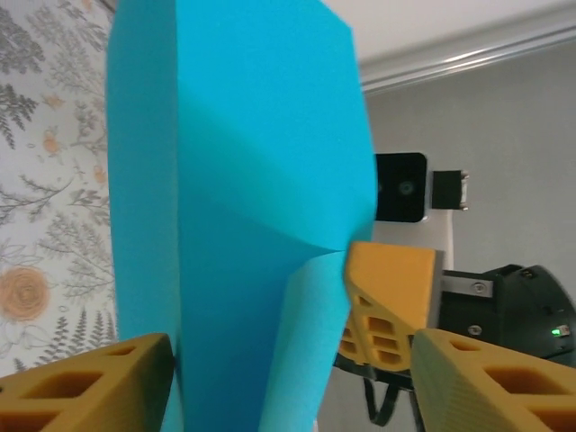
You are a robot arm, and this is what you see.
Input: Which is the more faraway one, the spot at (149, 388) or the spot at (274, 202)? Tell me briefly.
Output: That would be the spot at (274, 202).
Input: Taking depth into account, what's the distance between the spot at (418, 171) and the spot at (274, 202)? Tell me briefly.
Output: roughly 0.13 meters
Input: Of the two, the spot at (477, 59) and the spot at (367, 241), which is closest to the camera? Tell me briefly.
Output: The spot at (367, 241) is closer to the camera.
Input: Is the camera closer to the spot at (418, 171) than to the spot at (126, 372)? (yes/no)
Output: No.
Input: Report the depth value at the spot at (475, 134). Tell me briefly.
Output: It's about 0.69 meters away.
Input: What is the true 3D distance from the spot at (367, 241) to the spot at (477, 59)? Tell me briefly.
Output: Approximately 0.73 meters.
